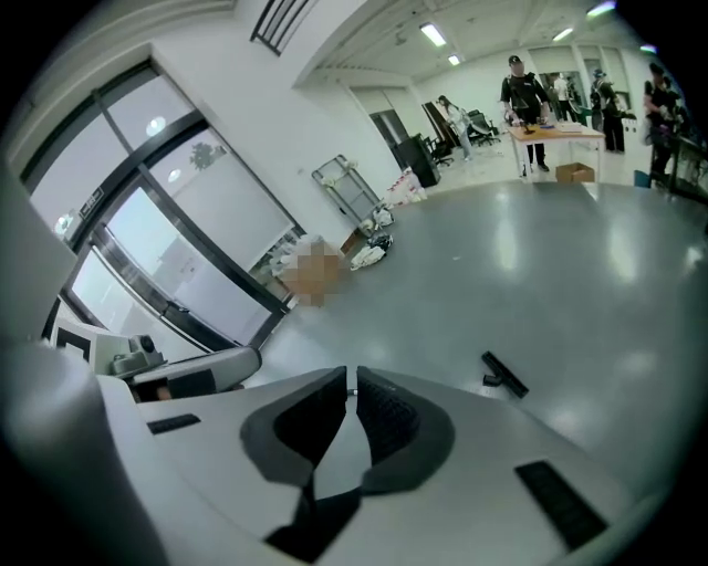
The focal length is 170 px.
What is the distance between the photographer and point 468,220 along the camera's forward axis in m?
1.45

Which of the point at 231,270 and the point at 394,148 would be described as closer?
the point at 231,270

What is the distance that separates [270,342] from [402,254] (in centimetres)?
177.8

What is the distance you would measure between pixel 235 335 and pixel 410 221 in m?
2.56

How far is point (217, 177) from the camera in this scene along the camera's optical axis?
1.29 meters

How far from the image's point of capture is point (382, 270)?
5.538 ft

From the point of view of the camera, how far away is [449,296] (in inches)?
40.83

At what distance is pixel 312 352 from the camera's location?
4.536ft

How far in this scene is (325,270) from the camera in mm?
1912

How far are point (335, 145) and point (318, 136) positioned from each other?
11.44 inches

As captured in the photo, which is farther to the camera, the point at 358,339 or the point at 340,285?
the point at 340,285

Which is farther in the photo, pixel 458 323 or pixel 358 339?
pixel 358 339

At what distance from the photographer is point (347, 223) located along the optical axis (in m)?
2.24

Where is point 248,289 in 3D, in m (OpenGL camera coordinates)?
(-1.184, -0.042, -1.681)

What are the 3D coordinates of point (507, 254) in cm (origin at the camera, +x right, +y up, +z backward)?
(107.4, 21.6, -93.0)

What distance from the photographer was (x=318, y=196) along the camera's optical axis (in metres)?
1.91

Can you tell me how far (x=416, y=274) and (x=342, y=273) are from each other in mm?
972
